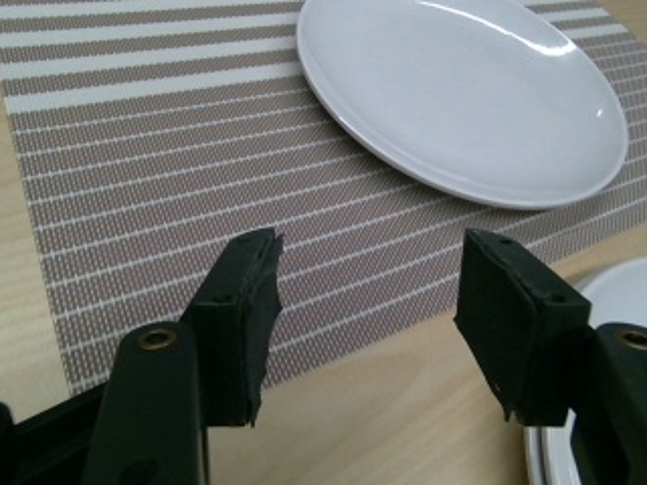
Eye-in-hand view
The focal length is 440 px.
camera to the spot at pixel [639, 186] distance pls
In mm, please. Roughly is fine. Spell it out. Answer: two hundred sixty-one millimetres
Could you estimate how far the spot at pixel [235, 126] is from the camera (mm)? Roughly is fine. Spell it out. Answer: two hundred sixteen millimetres
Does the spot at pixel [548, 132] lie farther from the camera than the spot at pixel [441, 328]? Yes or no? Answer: yes
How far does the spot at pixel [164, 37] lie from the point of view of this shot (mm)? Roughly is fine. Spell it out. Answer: two hundred thirty-nine millimetres
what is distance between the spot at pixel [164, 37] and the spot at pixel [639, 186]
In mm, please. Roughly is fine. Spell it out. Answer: two hundred ninety millimetres
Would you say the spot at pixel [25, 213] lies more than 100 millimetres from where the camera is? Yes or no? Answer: yes
